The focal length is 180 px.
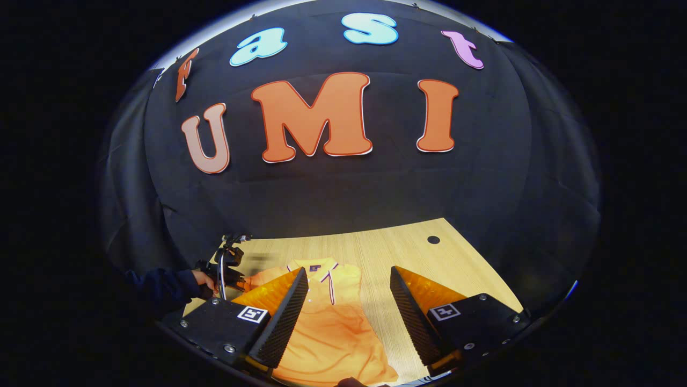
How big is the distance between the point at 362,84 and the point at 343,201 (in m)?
0.434

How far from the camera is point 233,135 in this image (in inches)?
17.00

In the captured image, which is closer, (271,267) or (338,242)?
(271,267)

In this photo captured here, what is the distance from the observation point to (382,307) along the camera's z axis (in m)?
0.362

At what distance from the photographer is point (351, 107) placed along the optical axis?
0.416 meters

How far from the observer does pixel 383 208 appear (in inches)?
25.08

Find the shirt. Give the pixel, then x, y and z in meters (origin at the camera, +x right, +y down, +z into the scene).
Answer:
(333, 328), at (-0.027, 0.355, 0.303)

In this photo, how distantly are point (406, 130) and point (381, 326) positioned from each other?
2.028ft

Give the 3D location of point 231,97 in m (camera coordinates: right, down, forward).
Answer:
(-0.353, -0.358, 0.358)

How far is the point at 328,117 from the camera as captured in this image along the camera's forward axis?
0.429 m

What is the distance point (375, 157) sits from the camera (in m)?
0.512

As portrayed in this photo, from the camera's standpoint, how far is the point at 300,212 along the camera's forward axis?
61.8 centimetres

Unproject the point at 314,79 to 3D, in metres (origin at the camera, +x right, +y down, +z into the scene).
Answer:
(-0.082, -0.370, 0.361)

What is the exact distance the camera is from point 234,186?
0.538m

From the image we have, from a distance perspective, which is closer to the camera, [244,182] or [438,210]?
[244,182]

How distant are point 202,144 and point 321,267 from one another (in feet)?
2.127

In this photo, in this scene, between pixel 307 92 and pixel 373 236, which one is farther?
pixel 373 236

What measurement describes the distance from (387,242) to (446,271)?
10.23 inches
